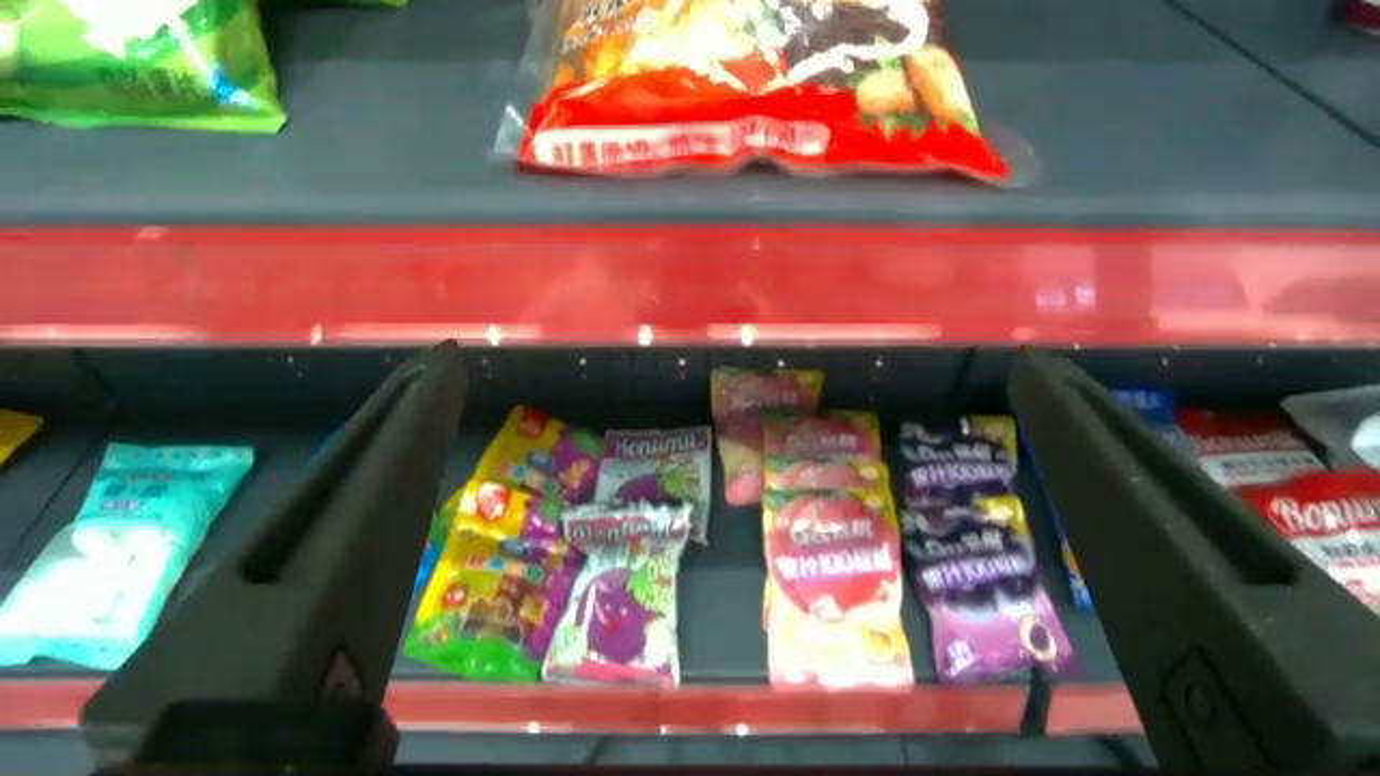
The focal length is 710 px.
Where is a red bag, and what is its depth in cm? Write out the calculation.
Location: (753, 87)
Edge pixels: (517, 83), (968, 92)
Apparent size = √((968 - 517)² + (92 - 83)²) = 451 px
Real size ≈ 17.9 cm
Distance = focal length · real size / apparent size = 710 · 17.9 / 451 = 28.2 cm
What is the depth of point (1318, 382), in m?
0.74
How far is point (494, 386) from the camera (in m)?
0.70
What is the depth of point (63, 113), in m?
0.35
